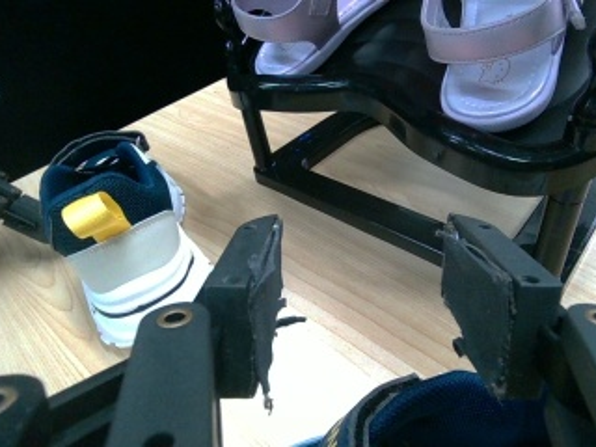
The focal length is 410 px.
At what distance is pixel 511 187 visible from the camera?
179 millimetres

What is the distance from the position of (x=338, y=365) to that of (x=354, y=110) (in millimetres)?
154

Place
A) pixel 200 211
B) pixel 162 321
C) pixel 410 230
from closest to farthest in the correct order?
pixel 162 321
pixel 410 230
pixel 200 211

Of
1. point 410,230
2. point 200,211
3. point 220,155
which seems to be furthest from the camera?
point 220,155

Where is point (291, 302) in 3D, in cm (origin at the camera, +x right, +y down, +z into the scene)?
(-0.4, 5.2, 27.0)

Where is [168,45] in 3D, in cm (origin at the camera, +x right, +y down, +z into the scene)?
(-25.4, -35.2, 81.8)

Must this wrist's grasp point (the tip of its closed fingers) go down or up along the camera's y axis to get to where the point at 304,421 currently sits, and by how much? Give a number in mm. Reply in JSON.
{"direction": "down", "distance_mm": 96}

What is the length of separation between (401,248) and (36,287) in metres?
0.284

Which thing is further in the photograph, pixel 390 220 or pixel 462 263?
pixel 390 220

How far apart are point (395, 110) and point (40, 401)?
204mm

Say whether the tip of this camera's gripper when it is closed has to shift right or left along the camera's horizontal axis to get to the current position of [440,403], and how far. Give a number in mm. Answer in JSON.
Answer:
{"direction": "right", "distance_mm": 25}

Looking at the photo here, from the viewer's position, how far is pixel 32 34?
0.682 meters

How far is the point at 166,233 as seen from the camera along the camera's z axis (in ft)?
0.791

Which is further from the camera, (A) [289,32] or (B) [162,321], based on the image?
(A) [289,32]

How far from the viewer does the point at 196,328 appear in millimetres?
67

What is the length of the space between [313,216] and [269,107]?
0.095m

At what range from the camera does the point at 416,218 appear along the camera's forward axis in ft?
0.945

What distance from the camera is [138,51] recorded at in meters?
0.789

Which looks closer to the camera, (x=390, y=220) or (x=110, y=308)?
(x=110, y=308)

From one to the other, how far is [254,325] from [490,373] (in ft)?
0.156

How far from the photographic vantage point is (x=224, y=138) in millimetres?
464

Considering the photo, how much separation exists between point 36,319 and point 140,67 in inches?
24.74

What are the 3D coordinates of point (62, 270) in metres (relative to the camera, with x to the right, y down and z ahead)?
(-0.190, 0.038, 0.341)

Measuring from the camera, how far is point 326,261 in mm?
290

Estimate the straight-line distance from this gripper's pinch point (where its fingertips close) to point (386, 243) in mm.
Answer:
187

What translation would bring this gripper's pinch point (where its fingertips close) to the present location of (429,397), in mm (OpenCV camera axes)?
(21, 45, 5)

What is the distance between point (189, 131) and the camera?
1.622 ft
